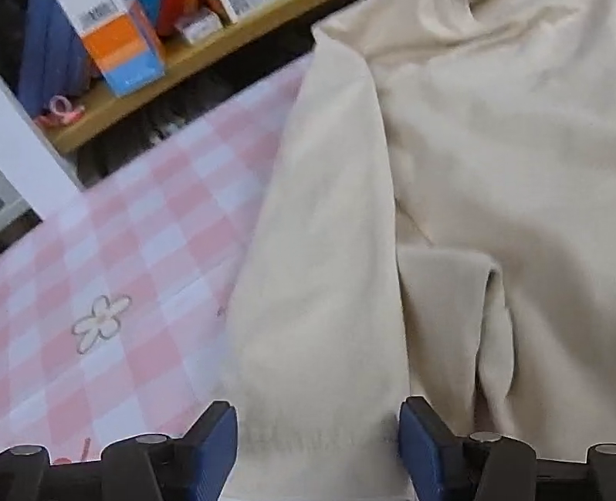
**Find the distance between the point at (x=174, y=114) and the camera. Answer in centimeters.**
Looks like 47.0 cm.

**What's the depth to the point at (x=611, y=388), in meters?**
The depth is 0.157 m.

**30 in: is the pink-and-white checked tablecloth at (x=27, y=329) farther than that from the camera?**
No.

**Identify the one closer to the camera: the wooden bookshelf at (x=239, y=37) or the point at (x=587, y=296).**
The nearer one is the point at (x=587, y=296).

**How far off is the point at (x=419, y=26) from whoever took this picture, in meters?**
The camera is 0.316 m from the point at (x=419, y=26).

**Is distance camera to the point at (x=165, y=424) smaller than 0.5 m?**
Yes.

